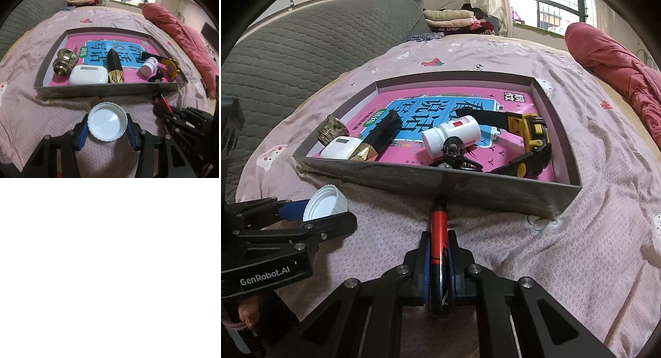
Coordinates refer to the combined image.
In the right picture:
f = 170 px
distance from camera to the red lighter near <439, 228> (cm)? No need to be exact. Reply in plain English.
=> The distance from the camera to the red lighter near <439, 228> is 11 cm.
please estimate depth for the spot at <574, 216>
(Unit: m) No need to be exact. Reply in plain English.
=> The spot at <574, 216> is at a depth of 0.10 m.
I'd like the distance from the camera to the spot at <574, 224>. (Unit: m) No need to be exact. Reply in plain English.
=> The camera sees the spot at <574, 224> at a depth of 0.09 m.
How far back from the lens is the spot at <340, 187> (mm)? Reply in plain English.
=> The z-distance from the camera to the spot at <340, 187> is 159 mm.
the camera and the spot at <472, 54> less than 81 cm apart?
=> yes
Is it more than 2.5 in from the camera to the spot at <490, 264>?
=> yes
